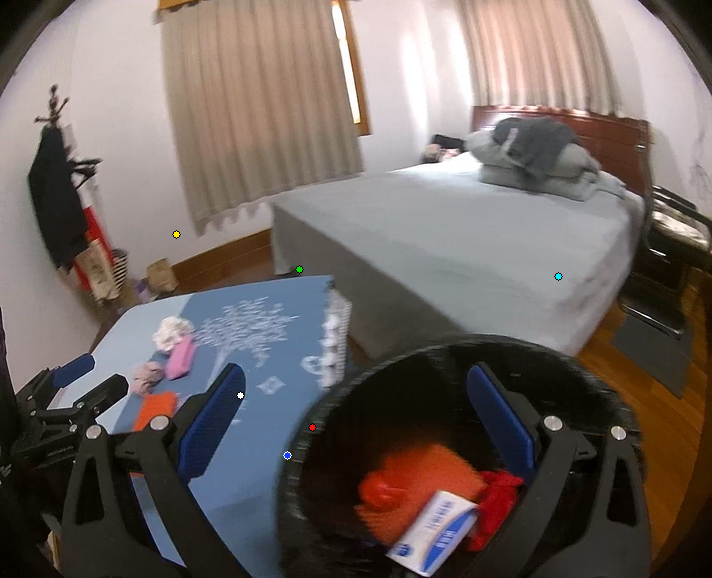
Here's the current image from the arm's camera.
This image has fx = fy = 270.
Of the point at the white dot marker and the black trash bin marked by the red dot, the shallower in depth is the point at the white dot marker.
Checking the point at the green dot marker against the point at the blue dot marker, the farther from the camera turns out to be the point at the green dot marker.
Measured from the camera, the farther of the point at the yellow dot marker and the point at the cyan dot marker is the point at the yellow dot marker.
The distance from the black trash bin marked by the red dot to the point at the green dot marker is 137.5 cm.
